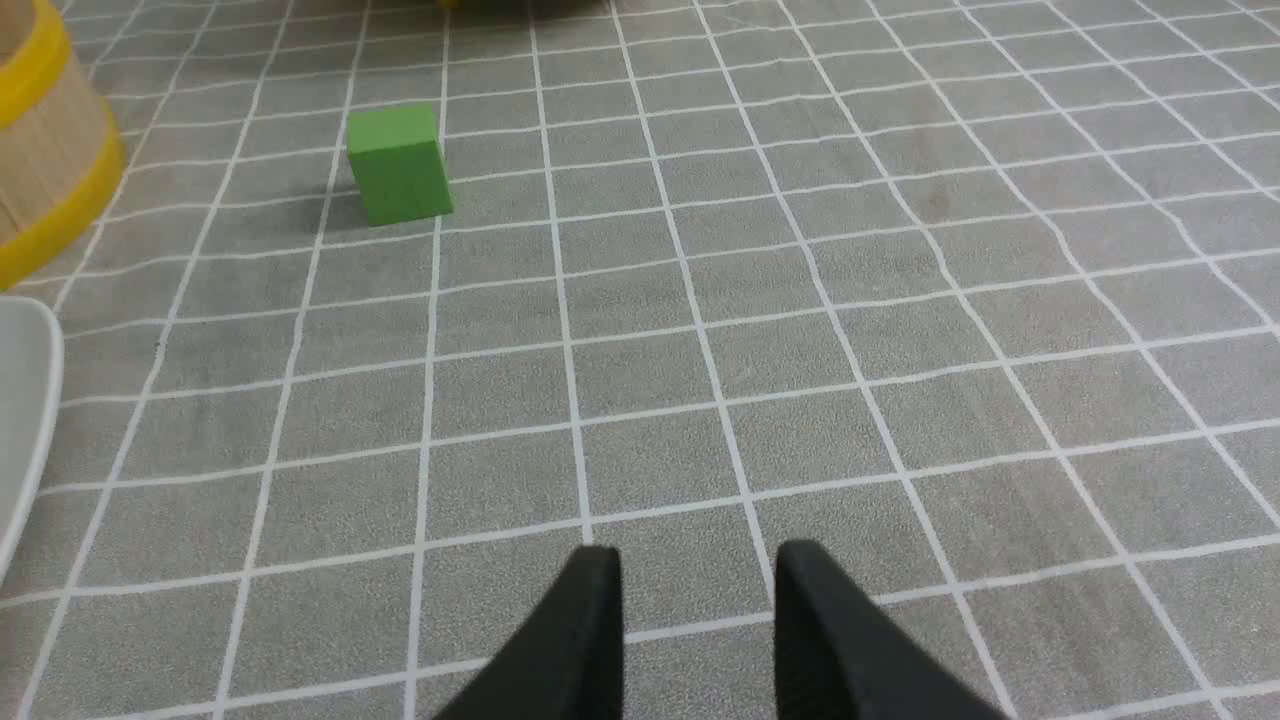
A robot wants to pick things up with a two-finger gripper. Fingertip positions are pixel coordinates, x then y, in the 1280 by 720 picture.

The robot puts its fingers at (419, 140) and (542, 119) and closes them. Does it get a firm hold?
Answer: No

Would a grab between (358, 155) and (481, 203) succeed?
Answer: Yes

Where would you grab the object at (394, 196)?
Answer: [[337, 195], [473, 174]]

